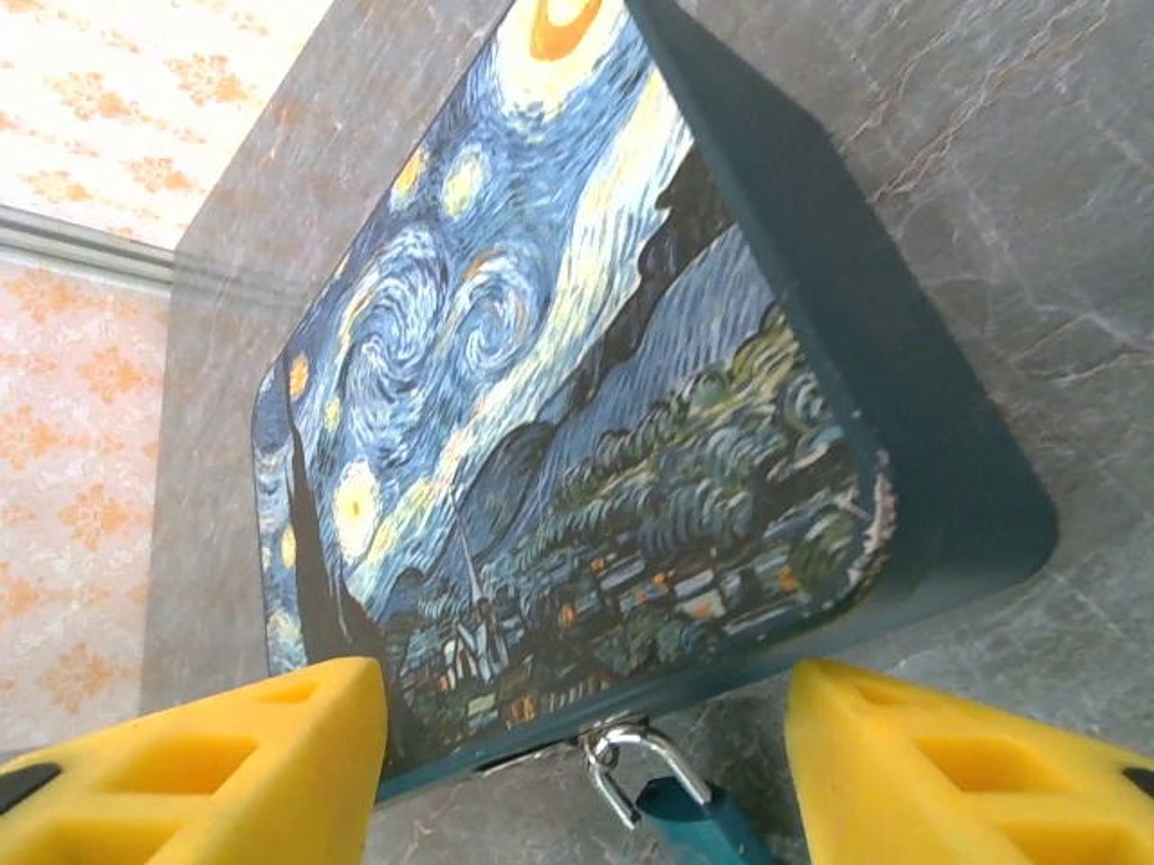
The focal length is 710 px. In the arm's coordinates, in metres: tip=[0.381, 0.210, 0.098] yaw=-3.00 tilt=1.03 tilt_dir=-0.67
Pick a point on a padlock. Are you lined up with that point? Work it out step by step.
Padlock: at (691, 811)
Going straight down, the gripper lands at: (622, 687)
Error right in the image ≈ -0.029 m (as if seen from straight overhead; perspective puts the point's pixel right of the landing spot)
Error up in the image ≈ -0.032 m
Image right, in the arm's axes = (cos(yaw), sin(yaw)) = (cos(-3.00), sin(-3.00)) = (-0.990, -0.141)
Image up, in the arm's axes = (-sin(yaw), cos(yaw)) = (0.141, -0.990)
Move = error right * image right + error up * image up = -0.029 * (-0.990, -0.141) + (-0.032) * (0.141, -0.990) = (0.024, 0.036) m
New position = tip + move = (0.381, 0.210) + (0.024, 0.036) = (0.405, 0.246) m
Distance to move = sqrt(0.024^2 + 0.036^2) = 0.043 m
Lined up (within 0.02 m)? 0.043 >= 0.02, so no
